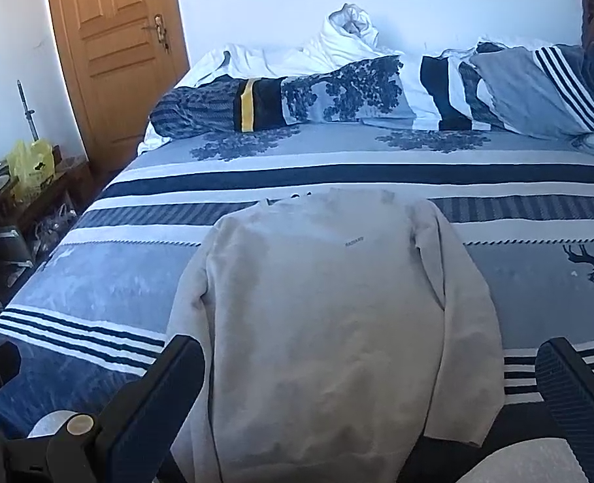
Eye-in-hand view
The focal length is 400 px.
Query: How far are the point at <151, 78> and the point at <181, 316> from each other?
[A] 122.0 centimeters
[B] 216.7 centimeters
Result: [B]
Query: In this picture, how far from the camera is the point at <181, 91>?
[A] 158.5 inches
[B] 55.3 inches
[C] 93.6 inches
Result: [B]
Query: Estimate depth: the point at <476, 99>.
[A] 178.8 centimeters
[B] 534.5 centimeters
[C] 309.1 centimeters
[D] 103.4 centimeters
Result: [D]
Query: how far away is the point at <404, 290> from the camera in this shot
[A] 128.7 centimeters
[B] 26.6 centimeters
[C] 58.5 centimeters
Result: [C]
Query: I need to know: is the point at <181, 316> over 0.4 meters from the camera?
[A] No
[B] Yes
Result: [B]
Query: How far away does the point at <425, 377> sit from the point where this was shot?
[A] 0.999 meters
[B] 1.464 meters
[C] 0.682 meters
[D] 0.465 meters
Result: [D]
